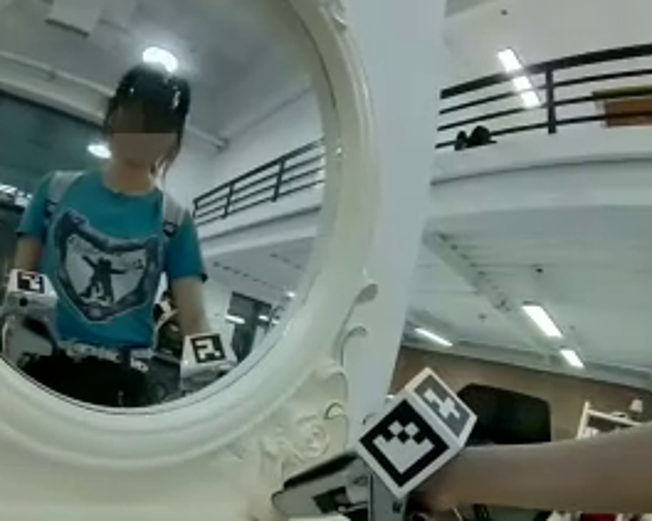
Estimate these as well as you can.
1. Which sits closer to the camera, the point at <149, 460> or the point at <408, 141>, in this frame?
the point at <149, 460>
2. The point at <413, 433>: less than 70cm from camera?
yep
3. Please report the distance between the lens and the point at <547, 161>.
244.9cm
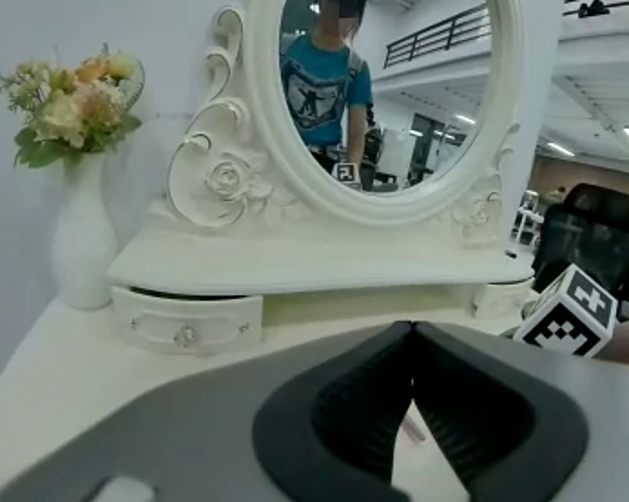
4. Which sits closer to the camera, the point at <345, 140> or the point at <430, 231>, in this frame?
the point at <345, 140>
5. The point at <591, 289>: less than 9cm from camera?
nope
6. Please report the distance between the lens and the point at <457, 269>.
46.3cm
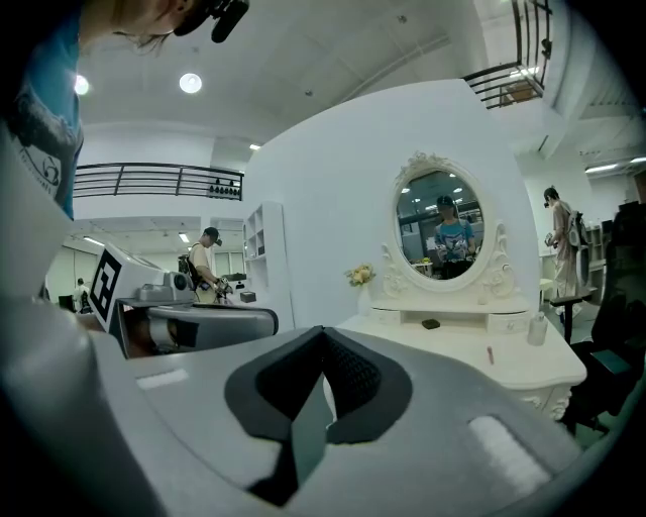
7. Which sits closer to the camera, the point at <369, 322> or the point at <458, 224>, in this frame?
the point at <458, 224>
8. The point at <258, 303>: less than 370cm from camera?
yep
9. Please report the distance between the lens and the point at <257, 290>.
190.6cm
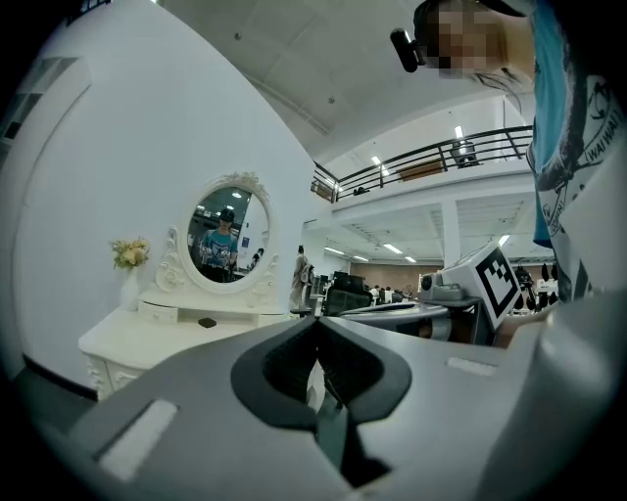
10. Which sits closer to the camera, the point at <242, 152> or the point at <399, 185>, in this frame?
the point at <242, 152>
11. The point at <328, 214>: less than 900cm from camera?
yep
12. Please report the distance between the lens and the point at <235, 257>.
79.5cm
